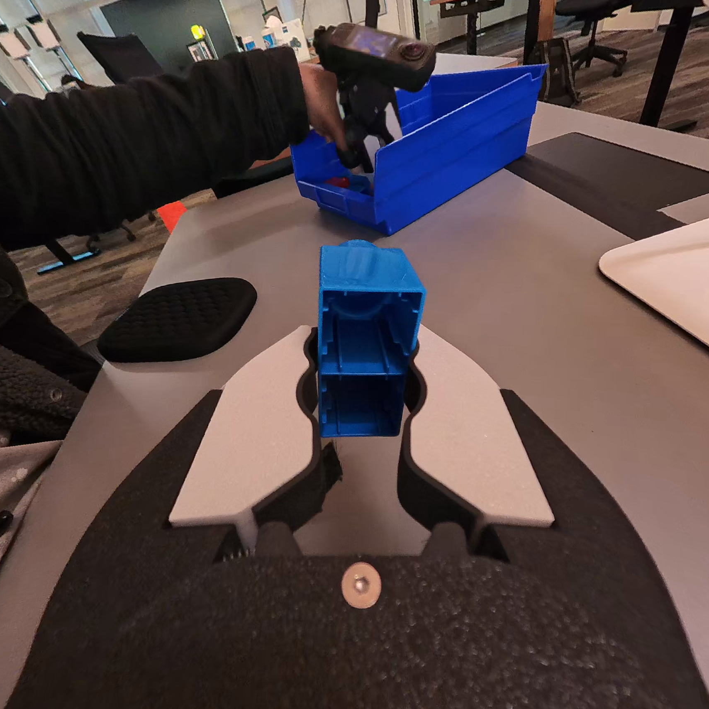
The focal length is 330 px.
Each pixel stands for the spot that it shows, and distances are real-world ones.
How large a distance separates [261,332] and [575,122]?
0.594 m

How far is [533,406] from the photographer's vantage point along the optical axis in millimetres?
218

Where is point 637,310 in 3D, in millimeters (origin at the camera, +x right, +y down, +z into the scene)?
(215, -34, 248)

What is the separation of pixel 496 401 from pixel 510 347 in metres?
0.186

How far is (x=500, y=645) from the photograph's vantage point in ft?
0.144

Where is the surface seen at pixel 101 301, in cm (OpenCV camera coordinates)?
(-171.6, -36.8, 230.3)

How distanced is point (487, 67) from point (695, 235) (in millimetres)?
631

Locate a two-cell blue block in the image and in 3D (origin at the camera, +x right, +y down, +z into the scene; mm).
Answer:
(366, 341), at (5, -5, 124)

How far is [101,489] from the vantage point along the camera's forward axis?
0.868ft

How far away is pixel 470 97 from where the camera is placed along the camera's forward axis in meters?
0.506

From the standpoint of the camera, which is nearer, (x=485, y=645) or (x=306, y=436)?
(x=485, y=645)

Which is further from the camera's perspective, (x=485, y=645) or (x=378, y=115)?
(x=378, y=115)

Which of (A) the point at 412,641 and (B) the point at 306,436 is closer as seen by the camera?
(A) the point at 412,641

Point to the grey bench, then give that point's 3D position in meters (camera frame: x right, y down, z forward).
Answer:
(523, 341), at (0.131, -0.011, 0.256)

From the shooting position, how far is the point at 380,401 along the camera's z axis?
0.133 meters

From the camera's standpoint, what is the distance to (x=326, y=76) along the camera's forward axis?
15.47 inches

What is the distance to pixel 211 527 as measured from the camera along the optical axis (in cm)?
6.2

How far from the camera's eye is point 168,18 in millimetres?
4191

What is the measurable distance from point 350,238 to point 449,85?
325 mm
